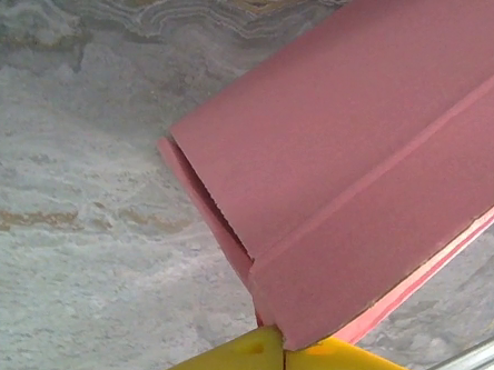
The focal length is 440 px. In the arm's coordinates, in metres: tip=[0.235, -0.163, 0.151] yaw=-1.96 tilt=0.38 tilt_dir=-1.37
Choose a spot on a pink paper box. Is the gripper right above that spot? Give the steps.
Pink paper box: pixel (361, 156)
Spot straight below the gripper: (195, 194)
Error right in the image ~ 0.025 m
Error up in the image ~ 0.038 m
Image right, in the arm's axes = (cos(yaw), sin(yaw)) = (cos(-1.96), sin(-1.96)) = (-0.379, -0.925)
Image up, in the arm's axes = (-sin(yaw), cos(yaw)) = (0.925, -0.379)
Move = error right * image right + error up * image up = 0.025 * (-0.379, -0.925) + 0.038 * (0.925, -0.379) = (0.026, -0.038) m
Goal = tip + move = (0.235, -0.163) + (0.026, -0.038) = (0.261, -0.201) m
Length of the move = sqrt(0.026**2 + (-0.038)**2) = 0.046 m
Lined up (within 0.02 m)? 0.046 >= 0.02, so no
